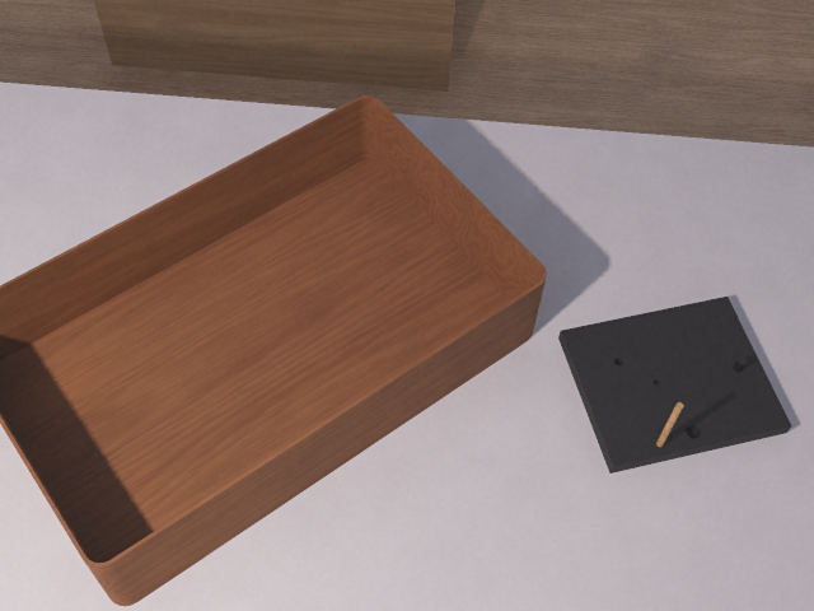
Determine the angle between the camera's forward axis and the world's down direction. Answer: ~33°.
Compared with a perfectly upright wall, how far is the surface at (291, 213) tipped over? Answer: ~90°.
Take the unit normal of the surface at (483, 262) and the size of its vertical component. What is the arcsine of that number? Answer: ~0°.
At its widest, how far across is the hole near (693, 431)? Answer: ~0.01 meters.
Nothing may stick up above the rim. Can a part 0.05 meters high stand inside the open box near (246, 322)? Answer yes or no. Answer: Yes.
